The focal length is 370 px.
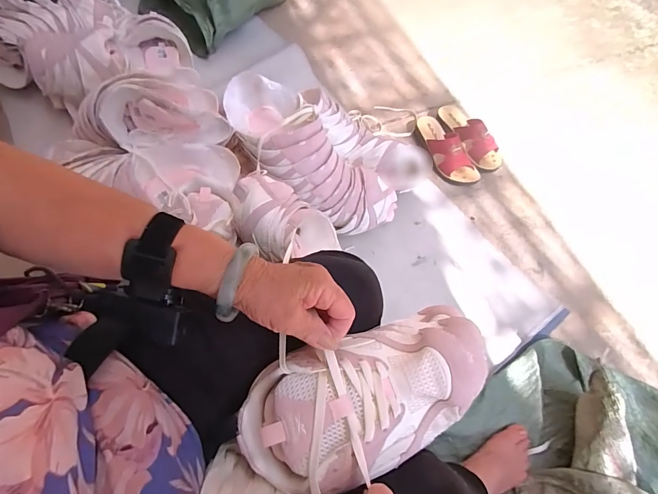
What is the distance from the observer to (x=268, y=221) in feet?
1.763

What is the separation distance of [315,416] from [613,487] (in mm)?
584

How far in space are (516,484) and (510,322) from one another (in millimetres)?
295

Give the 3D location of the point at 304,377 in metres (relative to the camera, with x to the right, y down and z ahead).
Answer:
(-0.021, 0.115, 0.329)

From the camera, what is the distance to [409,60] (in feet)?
3.705

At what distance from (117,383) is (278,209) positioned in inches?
12.39

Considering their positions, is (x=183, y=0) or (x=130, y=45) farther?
(x=183, y=0)

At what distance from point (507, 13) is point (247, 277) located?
1.524 m

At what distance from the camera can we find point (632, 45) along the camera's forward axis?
1234 millimetres

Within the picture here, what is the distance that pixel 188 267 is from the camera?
0.924 feet

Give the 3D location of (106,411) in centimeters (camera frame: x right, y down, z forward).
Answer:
(-16.0, 11.8, 26.8)

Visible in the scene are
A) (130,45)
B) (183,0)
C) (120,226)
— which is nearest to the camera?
(120,226)

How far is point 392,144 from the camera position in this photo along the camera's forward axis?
809mm

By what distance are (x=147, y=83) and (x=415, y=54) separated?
0.822 meters

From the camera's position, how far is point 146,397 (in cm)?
30.2

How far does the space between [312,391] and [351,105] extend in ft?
2.940

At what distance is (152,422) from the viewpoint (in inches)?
11.47

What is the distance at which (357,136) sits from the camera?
83.2 centimetres

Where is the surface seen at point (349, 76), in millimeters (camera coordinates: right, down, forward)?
(61, -499, 1089)

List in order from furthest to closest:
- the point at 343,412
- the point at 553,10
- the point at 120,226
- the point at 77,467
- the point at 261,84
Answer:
1. the point at 553,10
2. the point at 261,84
3. the point at 343,412
4. the point at 120,226
5. the point at 77,467

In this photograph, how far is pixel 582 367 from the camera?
72.8 centimetres

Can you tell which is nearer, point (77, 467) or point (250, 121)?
point (77, 467)

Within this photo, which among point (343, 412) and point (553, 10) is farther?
point (553, 10)
